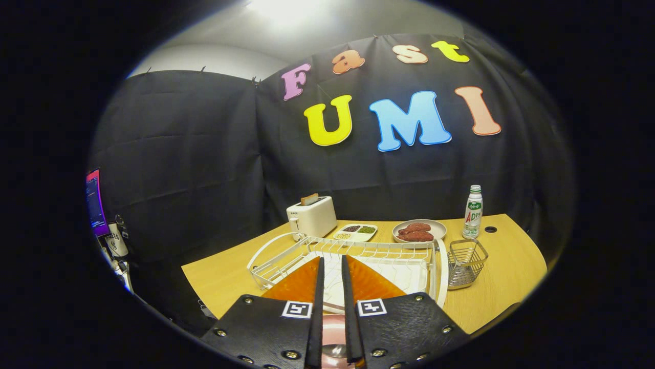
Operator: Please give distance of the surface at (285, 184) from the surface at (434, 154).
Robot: About 0.865 m
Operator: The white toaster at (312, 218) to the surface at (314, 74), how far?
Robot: About 1.011 m
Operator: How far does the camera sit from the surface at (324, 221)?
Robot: About 0.675 m
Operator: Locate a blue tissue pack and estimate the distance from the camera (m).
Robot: Blue tissue pack not found
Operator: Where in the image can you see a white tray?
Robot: (404, 274)
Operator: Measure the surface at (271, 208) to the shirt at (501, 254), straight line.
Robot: Not in frame
